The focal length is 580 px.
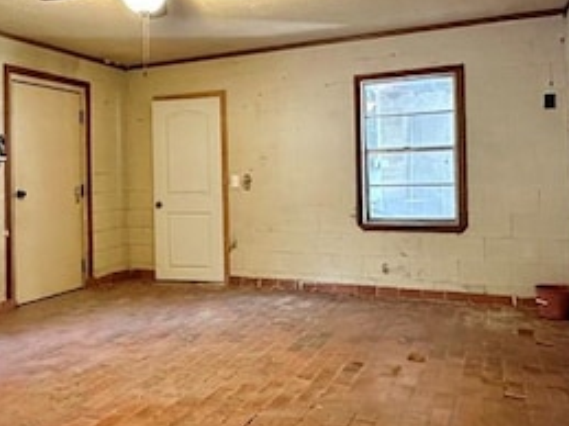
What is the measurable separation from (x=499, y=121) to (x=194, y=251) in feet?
10.5

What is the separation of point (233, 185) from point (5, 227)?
2286mm

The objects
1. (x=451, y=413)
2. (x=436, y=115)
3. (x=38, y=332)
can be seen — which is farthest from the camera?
(x=436, y=115)

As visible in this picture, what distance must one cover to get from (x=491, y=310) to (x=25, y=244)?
401 cm

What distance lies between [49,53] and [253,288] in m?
3.05

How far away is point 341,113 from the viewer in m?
5.57

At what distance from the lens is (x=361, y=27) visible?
513 centimetres

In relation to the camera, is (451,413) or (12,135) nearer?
(451,413)

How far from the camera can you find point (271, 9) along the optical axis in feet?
14.5

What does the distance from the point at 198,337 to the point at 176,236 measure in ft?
7.50

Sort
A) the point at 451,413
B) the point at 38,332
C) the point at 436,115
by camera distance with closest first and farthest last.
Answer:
the point at 451,413
the point at 38,332
the point at 436,115

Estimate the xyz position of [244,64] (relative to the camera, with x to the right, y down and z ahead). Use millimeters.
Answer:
(-449, -1539, 5856)

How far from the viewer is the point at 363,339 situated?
13.7 ft

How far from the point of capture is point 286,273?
591 centimetres

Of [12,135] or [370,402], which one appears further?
[12,135]

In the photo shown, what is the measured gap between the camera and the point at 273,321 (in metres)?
4.62

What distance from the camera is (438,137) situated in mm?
5387

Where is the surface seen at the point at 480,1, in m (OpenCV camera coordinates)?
(1.43, -1.63, 4.55)

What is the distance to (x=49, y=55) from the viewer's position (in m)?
5.22

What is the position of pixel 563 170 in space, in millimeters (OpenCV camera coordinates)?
(2179, -380, 5063)

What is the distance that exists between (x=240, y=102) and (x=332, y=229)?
159 cm

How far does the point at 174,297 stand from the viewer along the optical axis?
216 inches

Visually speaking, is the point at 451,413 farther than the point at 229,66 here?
No
